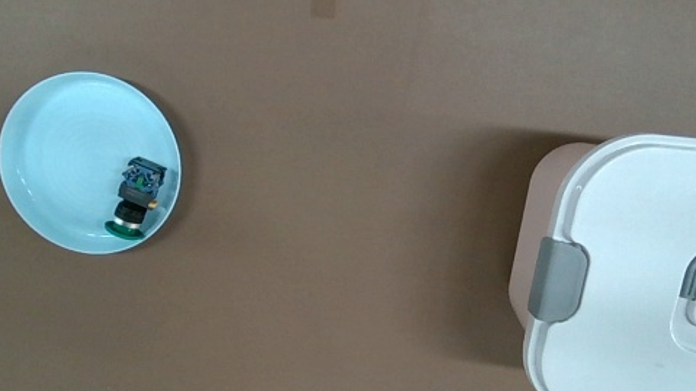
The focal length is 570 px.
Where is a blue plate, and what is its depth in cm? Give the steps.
Pixel: (57, 157)
Endpoints: (90, 73), (90, 253)
Size in the image = 253 - 73 = 180 px
True size ≈ 18.0 cm
Depth = focal length × true size / size in the image = 570 × 18.0 / 180 = 57.0 cm
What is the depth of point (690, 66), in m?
0.54
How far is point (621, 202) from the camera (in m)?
0.41
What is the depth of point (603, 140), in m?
0.55
